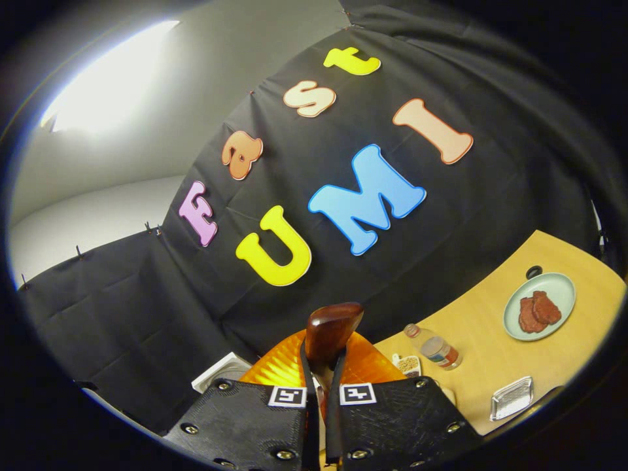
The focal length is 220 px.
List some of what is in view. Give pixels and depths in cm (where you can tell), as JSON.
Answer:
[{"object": "small bottle", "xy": [432, 348], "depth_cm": 34.0}, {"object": "spoon handle", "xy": [331, 326], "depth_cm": 9.2}, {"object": "small clear tray", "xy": [511, 398]}, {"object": "yellow table", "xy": [488, 353]}]

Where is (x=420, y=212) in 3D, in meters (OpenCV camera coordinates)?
(0.370, -0.091, 0.671)

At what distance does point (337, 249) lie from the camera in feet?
2.658

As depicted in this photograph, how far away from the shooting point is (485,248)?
22.85 inches

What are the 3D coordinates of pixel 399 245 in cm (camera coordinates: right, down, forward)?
(30.7, 4.1, 72.1)

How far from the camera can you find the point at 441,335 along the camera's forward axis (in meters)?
0.507

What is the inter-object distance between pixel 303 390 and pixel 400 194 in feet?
2.411

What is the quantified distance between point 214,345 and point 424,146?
137.4 centimetres

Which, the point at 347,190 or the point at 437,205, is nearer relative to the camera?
the point at 437,205

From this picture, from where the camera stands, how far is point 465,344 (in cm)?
39.2

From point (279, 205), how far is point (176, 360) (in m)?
1.170

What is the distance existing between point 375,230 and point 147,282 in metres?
1.265

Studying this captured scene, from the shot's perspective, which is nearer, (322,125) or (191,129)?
(322,125)

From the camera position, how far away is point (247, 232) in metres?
0.919

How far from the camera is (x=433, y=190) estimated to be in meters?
0.639

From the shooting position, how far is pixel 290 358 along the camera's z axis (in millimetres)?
96

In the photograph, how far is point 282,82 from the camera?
0.799m

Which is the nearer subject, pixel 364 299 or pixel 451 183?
pixel 451 183
